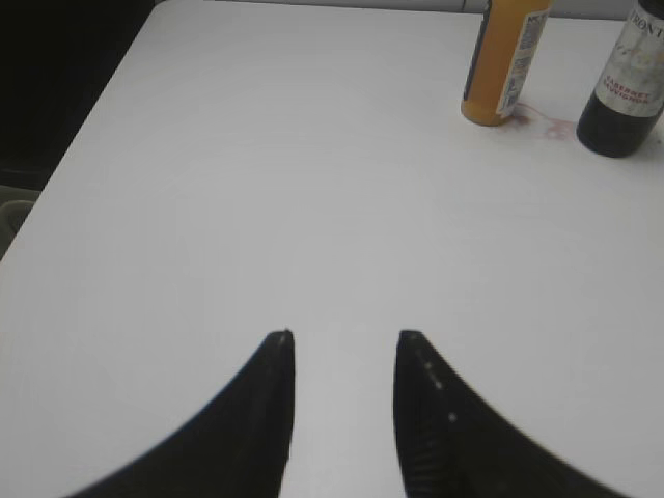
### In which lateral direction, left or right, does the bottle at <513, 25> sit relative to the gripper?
right

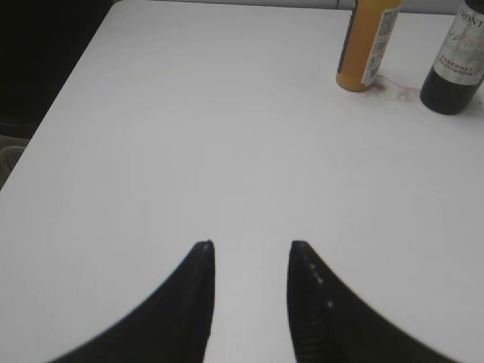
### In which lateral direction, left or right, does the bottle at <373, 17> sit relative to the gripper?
right

